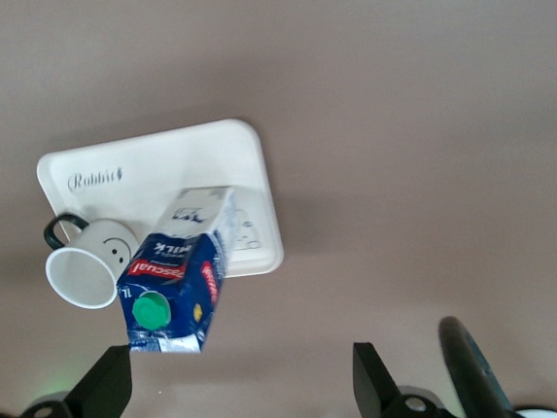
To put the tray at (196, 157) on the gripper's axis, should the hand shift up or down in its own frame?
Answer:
up
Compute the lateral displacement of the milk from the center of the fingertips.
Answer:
left: 2.4 inches
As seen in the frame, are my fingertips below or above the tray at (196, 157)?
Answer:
below
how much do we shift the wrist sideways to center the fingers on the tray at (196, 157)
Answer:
left: 2.9 inches
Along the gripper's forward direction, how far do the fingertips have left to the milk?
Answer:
6.2 inches
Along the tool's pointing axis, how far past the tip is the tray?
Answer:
12.8 inches
